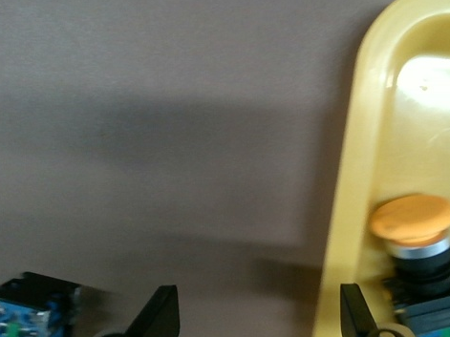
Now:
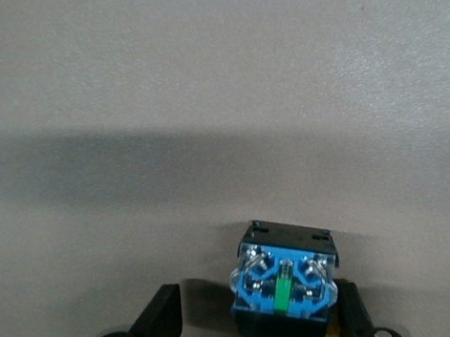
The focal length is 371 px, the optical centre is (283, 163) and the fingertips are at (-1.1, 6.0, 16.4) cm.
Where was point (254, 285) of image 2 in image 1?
out of view
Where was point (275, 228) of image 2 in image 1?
[32, 282]
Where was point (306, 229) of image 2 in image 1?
[57, 284]
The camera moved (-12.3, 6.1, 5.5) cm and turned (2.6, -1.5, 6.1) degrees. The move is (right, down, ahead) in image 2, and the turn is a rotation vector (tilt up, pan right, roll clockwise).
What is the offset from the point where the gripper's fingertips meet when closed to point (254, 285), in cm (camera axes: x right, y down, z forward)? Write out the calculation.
Match in image 1: out of view, so can't triangulate
Estimated depth ≈ 12.5 cm
Right of the camera = (x − centre x) × depth ÷ focal length = (254 − 283) × 12.5 ÷ 371 = -1.0 cm
Down from the camera = (y − centre y) × depth ÷ focal length = (285 − 163) × 12.5 ÷ 371 = 4.1 cm
Offset = (right, down, depth) − fingertips = (-1.0, 4.1, 12.5) − (-1.1, 6.0, 16.4) = (0.1, -1.9, -3.9) cm
Would the fingertips close on that exact spot? no
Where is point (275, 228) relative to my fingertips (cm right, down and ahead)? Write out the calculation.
Match in image 1: (32, 282)
Lens distortion: small
Corrected for the turn = (32, 282) rotated by (-2.6, 1.5, -6.1) degrees = (57, 324)
Shift in x = 57 − 275 = -218 px
Pixels from centre = 57 − 283 = -226 px
Depth = (focal length × move right − pixels from centre × move ahead) ÷ shift = (371 × (-12.3) − (-226) × 5.5) ÷ (-218) = (-4563.3 − (-1243)) ÷ (-218) = -3320.3 ÷ (-218) = 15.2 cm
Right of the camera = (x − centre x) × depth ÷ focal length = (275 − 283) × 15.2 ÷ 371 = -0.3 cm
Down from the camera = (y − centre y) × depth ÷ focal length = (228 − 163) × 15.2 ÷ 371 = 2.7 cm
Offset = (right, down, depth) − fingertips = (-0.3, 2.7, 15.2) − (-1.1, 6.0, 16.4) = (0.8, -3.3, -1.2) cm
Would the fingertips close on that exact spot? no
